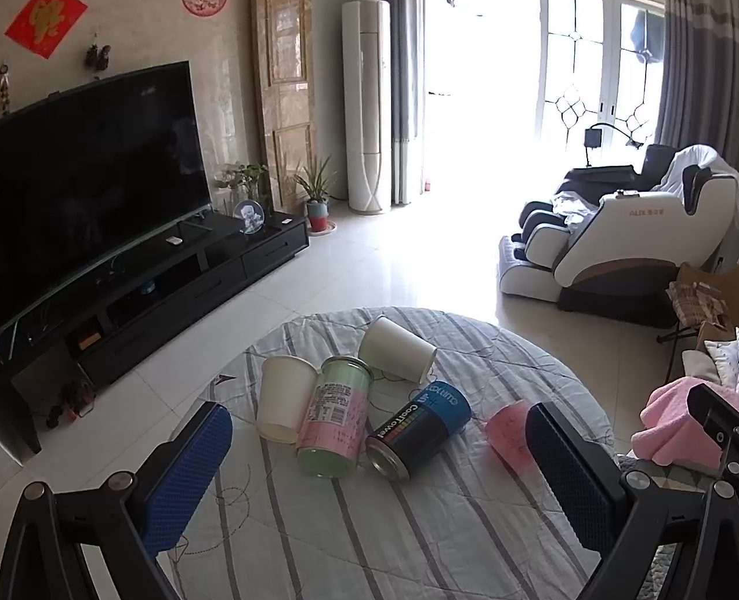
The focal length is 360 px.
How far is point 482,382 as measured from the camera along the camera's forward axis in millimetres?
460

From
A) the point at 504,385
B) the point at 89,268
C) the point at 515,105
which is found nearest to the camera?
the point at 504,385

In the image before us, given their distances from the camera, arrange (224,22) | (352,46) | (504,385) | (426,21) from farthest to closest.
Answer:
(426,21) > (352,46) > (224,22) > (504,385)

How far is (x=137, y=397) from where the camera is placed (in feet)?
4.234

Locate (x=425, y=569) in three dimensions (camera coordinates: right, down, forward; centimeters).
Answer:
(5.2, 25.4, 26.4)

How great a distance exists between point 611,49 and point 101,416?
146.82 inches

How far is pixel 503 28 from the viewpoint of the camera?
2256mm

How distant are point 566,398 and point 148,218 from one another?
1.838 meters

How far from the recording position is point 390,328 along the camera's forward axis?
0.463 meters

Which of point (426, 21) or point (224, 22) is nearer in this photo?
point (224, 22)

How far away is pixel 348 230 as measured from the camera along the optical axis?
2.574m

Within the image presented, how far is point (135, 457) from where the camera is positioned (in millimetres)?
1049

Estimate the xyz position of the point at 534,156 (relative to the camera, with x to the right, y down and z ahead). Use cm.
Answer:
(128.5, -112.3, 242.4)

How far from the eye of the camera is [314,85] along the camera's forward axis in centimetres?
228.7

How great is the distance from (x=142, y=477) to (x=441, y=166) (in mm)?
3547

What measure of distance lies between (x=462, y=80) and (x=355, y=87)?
1141 mm

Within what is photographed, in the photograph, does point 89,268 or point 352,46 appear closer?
point 89,268

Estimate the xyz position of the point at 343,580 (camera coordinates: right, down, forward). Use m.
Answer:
(-0.026, 0.261, 0.257)

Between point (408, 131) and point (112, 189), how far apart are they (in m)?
2.189

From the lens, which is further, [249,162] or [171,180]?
[249,162]

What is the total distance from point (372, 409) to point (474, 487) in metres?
0.159

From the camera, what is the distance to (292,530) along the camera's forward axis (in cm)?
30.1

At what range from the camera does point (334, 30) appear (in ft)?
7.136
